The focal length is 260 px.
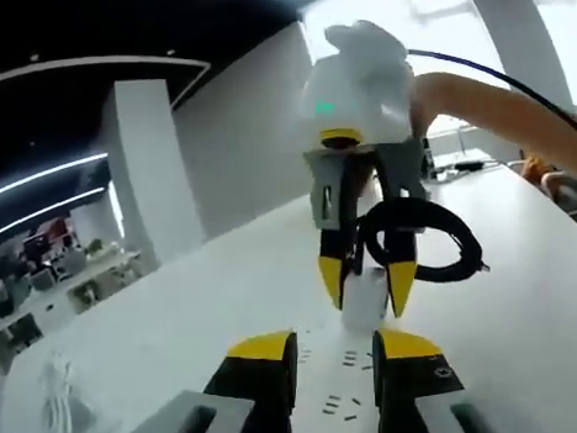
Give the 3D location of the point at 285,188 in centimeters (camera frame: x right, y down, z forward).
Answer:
(-3.7, -31.5, 291.4)

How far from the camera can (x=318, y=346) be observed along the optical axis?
0.799 feet

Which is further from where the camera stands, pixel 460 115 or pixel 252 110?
pixel 252 110

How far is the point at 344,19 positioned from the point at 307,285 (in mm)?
2616

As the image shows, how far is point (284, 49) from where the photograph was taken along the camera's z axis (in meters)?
2.407

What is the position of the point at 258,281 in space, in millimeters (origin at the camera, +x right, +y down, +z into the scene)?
(-59, 122, 479)

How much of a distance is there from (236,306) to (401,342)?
35.3cm

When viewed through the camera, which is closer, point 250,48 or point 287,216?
point 287,216

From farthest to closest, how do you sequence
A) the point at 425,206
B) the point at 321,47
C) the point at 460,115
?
the point at 321,47 > the point at 460,115 > the point at 425,206

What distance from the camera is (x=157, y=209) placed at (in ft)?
8.319

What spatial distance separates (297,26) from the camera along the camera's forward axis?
223.6cm

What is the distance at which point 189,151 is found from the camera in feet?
12.092

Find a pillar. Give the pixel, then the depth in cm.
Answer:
(149, 173), 249.7 cm

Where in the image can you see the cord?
(419, 235)

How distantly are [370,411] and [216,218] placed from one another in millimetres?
3754

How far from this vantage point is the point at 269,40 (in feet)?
8.054

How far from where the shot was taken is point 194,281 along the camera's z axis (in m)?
0.611

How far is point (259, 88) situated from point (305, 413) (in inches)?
119.47

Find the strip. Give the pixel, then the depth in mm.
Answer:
[334, 407], 158 mm

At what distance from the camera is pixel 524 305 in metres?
0.156
